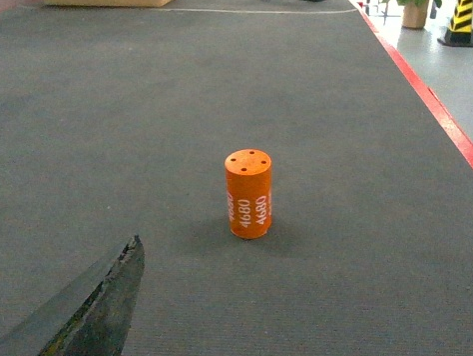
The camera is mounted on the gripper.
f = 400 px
**The orange cap @ x=248, y=194 — how long is it?**
9 cm.

**Jaw opening for the orange cap @ x=248, y=194?**
4 cm.

**Where along the depth axis is the orange cap @ x=248, y=194, counting from the camera?**
38 cm.

